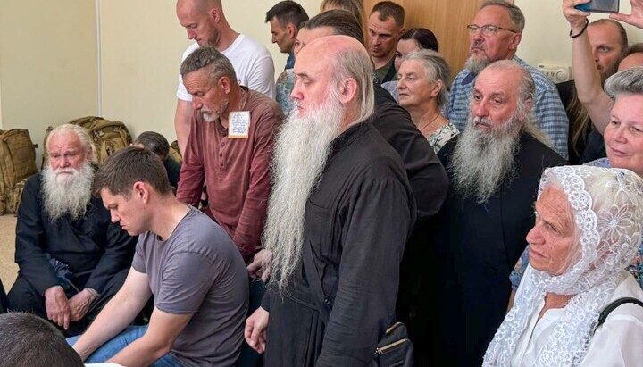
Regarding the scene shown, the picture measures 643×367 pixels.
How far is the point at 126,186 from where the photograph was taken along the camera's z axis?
97.7 inches

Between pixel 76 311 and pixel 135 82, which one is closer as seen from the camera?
pixel 76 311

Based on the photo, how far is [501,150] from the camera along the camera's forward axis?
8.04ft

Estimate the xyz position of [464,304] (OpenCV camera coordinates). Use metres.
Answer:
(0.52, 0.44, 2.45)

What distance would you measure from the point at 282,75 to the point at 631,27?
188 centimetres

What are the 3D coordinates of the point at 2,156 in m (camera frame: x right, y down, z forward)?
(-3.09, -0.26, 6.54)

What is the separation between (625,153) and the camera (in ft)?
6.60

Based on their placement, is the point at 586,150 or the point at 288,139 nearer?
the point at 288,139

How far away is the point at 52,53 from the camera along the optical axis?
7277mm

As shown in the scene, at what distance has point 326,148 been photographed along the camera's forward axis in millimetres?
2004

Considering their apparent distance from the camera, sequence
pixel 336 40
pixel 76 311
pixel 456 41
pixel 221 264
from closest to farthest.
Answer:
pixel 336 40 → pixel 221 264 → pixel 76 311 → pixel 456 41

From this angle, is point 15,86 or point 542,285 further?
point 15,86

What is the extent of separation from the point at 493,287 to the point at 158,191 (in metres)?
1.27

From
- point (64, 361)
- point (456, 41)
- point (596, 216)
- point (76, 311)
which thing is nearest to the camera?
point (64, 361)

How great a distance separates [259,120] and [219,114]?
19cm

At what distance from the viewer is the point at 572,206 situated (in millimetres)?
1652

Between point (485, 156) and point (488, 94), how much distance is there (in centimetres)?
25

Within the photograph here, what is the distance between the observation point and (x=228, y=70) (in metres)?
2.98

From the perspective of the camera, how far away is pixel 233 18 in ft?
19.9

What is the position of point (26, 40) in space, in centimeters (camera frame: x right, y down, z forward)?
(-307, -149, 703)

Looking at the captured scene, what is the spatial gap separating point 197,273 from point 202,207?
3.65 ft

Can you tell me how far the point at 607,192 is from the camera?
162 centimetres

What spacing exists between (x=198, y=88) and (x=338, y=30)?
684 mm
